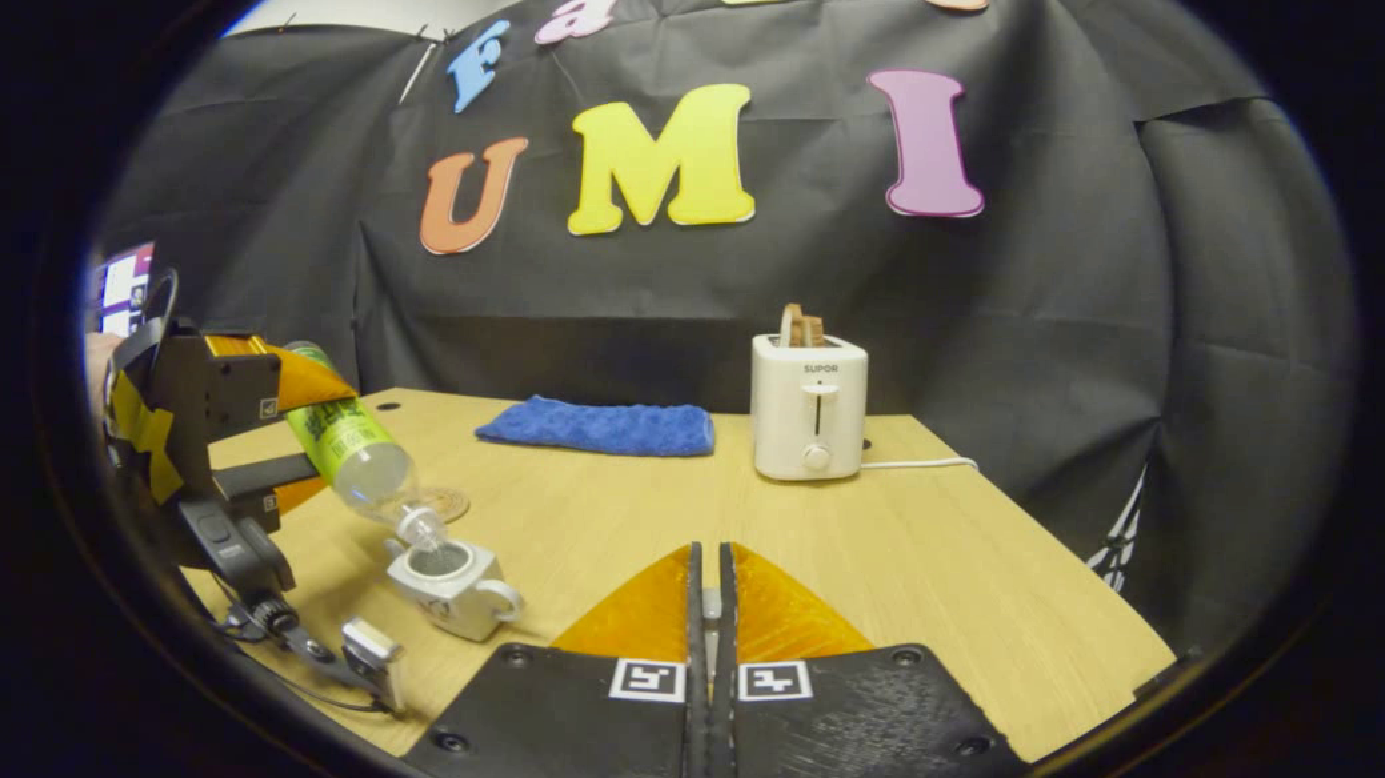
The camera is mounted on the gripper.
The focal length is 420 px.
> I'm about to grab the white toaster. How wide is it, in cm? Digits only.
12.3
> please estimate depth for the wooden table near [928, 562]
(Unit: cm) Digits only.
27.2
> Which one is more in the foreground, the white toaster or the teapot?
teapot
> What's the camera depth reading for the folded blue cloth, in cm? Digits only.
58.4
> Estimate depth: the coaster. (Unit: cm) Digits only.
34.7
